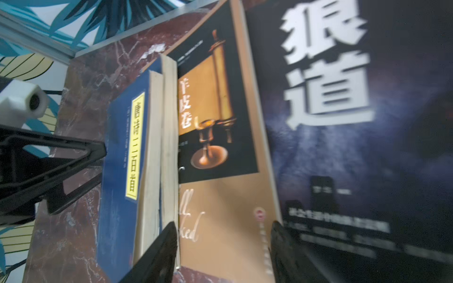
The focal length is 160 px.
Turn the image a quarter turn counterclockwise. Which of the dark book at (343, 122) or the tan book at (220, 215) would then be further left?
the dark book
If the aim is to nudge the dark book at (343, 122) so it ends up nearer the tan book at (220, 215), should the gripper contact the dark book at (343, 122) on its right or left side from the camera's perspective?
right
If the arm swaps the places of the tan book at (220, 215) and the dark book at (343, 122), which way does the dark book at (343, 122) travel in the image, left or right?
left
